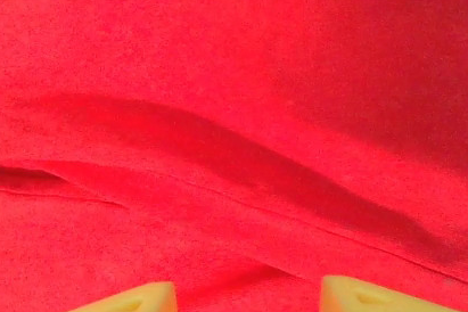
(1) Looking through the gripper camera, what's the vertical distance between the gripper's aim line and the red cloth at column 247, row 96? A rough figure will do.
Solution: Up 22 mm
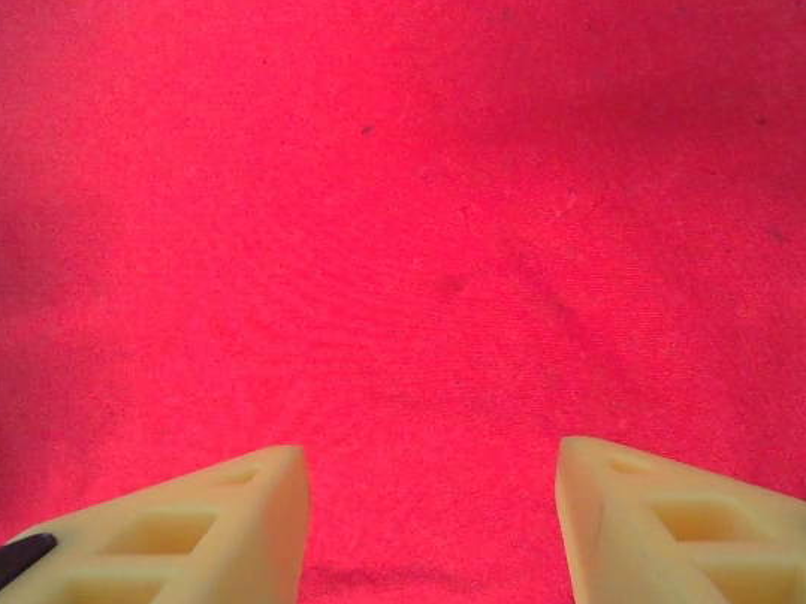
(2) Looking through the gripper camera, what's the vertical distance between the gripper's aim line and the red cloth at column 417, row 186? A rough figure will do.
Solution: Up 13 mm
